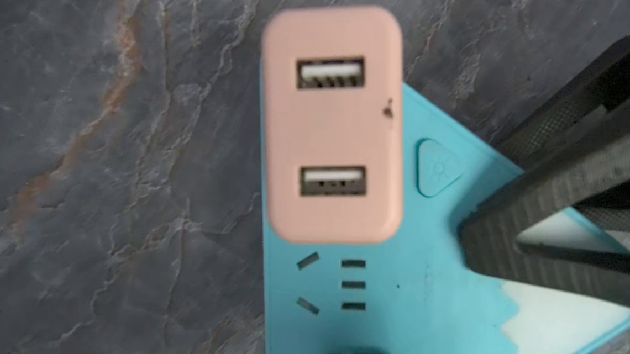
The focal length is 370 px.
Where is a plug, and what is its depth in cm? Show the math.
Location: (331, 49)
Endpoints: (263, 126), (402, 124)
Size in pixels = √((402 − 263)² + (126 − 124)²) = 139 px
True size ≈ 2.5 cm
Depth = focal length × true size ÷ size in pixels = 370 × 2.5 ÷ 139 = 6.7 cm
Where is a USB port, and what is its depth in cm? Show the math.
Location: (331, 180)
Endpoints: (300, 181), (365, 181)
Size in pixels = 365 − 300 = 65 px
True size ≈ 1.2 cm
Depth = focal length × true size ÷ size in pixels = 370 × 1.2 ÷ 65 = 6.8 cm
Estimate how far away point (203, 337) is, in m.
0.147
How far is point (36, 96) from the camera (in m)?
0.135
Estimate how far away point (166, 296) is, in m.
0.144
